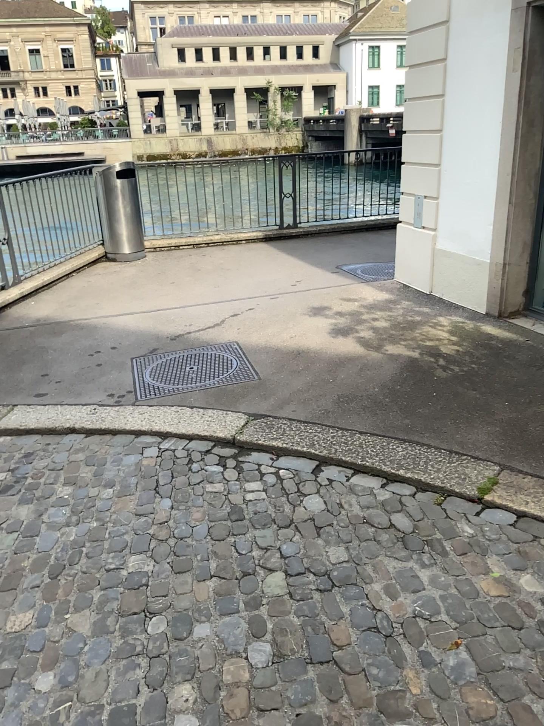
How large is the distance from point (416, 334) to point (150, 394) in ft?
6.76

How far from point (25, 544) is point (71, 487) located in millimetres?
481

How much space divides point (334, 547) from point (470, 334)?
262cm

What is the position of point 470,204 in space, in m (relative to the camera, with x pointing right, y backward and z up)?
(1.61, -4.88, 1.21)

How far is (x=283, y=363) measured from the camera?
4.27 metres

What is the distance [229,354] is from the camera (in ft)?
14.8

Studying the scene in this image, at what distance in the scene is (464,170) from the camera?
4953 millimetres

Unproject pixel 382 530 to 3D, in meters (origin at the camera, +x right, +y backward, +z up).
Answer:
(0.46, -2.52, -0.73)

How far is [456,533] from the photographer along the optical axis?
245 centimetres

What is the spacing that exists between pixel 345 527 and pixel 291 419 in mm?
1015

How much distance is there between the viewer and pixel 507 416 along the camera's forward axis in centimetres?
331

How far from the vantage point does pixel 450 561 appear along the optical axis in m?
2.28

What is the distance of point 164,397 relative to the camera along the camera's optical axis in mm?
3930

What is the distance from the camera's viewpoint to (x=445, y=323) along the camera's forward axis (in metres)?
4.84

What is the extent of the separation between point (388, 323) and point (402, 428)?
1.80 metres

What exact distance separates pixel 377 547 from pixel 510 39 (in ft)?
11.9

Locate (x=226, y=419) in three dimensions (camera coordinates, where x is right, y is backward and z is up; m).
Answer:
(-0.26, -3.57, -0.38)

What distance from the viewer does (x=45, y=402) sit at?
3965 mm
